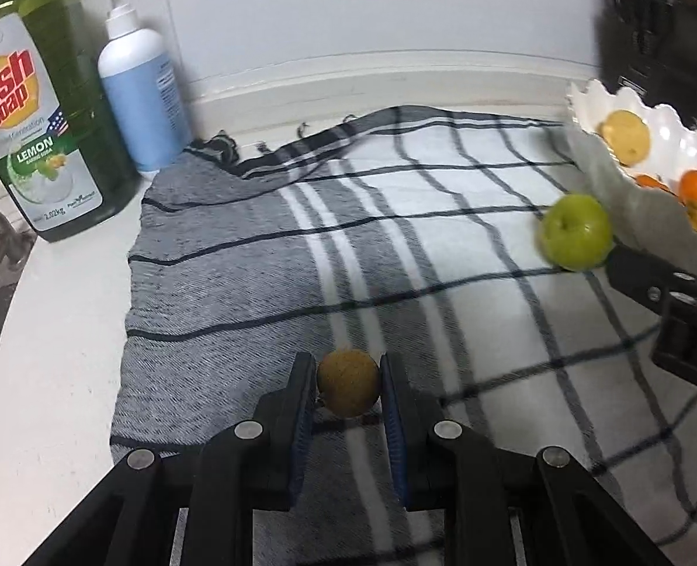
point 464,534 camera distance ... 2 inches
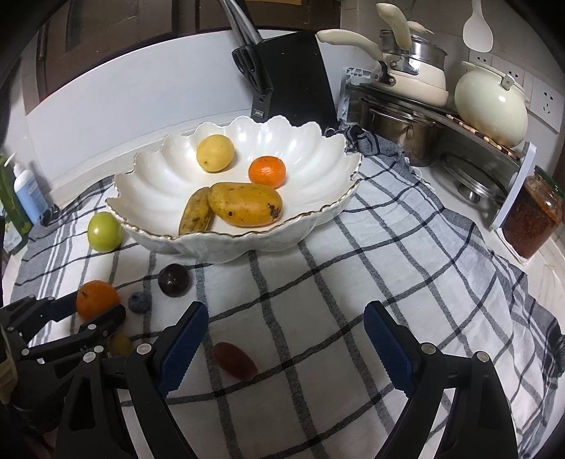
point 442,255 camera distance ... 8 inches
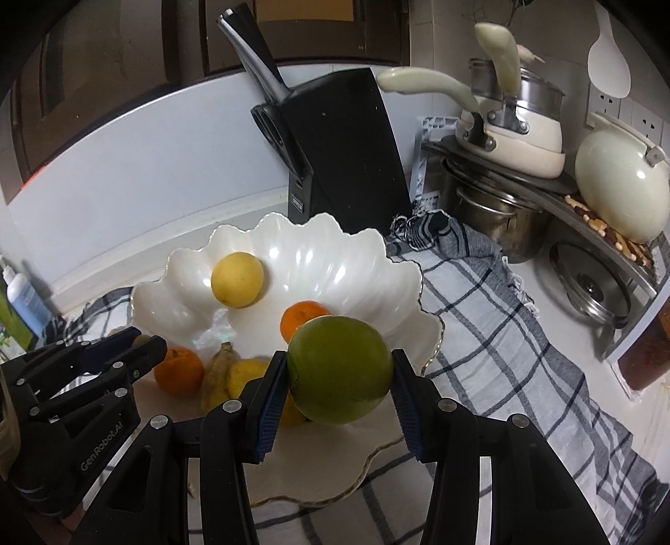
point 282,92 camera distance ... 7 inches
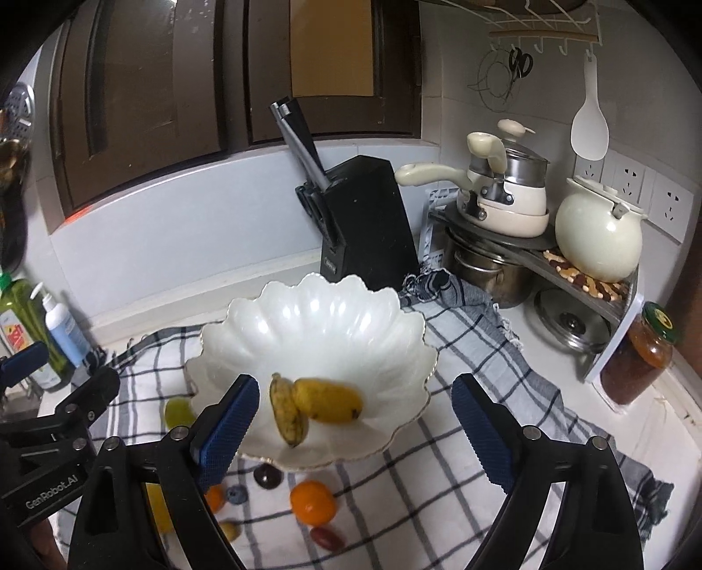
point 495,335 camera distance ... 15 inches
